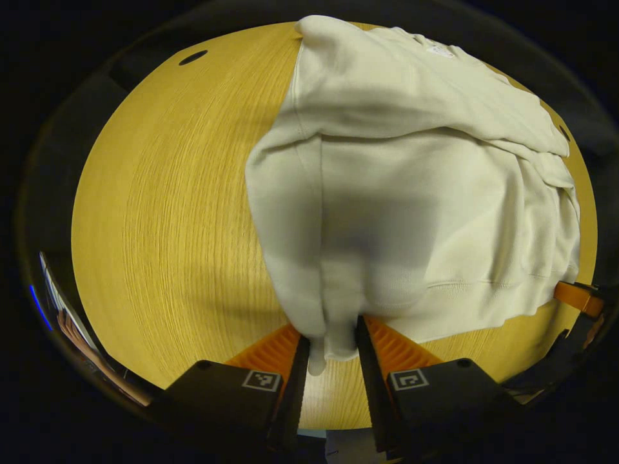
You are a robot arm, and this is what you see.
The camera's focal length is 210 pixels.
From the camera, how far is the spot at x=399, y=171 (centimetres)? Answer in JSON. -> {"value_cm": 12.8}
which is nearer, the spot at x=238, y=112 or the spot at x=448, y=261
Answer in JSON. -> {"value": "spot at x=448, y=261"}
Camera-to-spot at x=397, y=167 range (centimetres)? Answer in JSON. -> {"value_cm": 12.8}
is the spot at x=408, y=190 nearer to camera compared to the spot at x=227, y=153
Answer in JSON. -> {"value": true}
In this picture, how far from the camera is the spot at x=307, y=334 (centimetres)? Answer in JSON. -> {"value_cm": 12.6}
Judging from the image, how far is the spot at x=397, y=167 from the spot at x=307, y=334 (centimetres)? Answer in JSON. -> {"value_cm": 14.7}
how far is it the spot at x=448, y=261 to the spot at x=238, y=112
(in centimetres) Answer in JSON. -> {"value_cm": 23.6}
